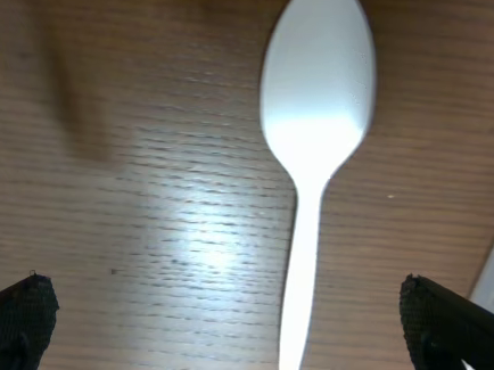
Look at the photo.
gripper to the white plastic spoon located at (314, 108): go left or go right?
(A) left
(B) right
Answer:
B
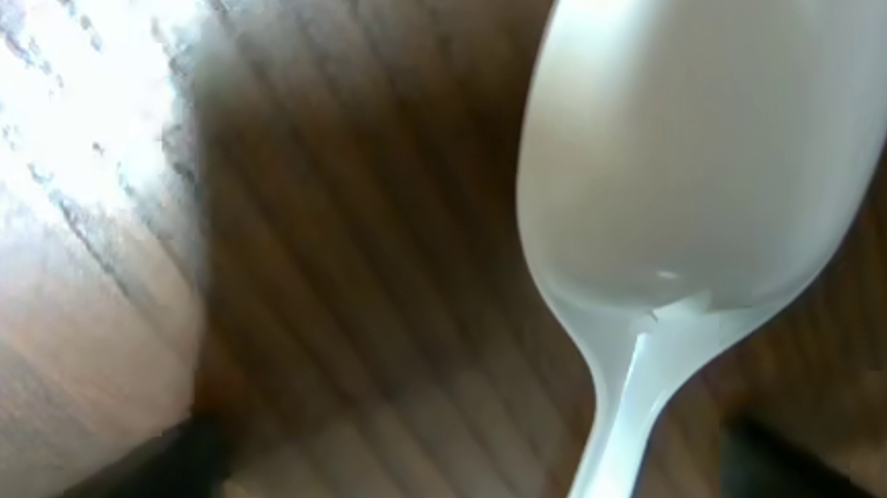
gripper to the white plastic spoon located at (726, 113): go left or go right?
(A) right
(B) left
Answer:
A
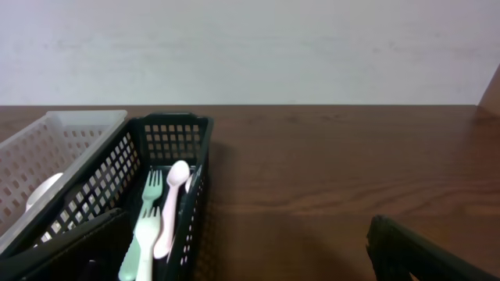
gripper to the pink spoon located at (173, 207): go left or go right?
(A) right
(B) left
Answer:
B
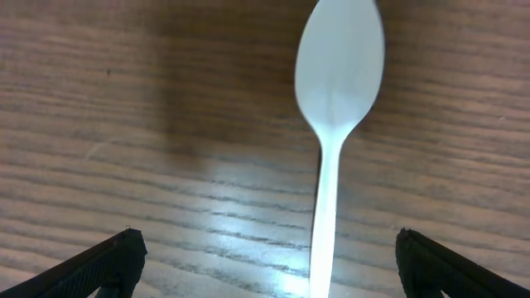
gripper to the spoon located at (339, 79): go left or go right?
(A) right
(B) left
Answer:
A
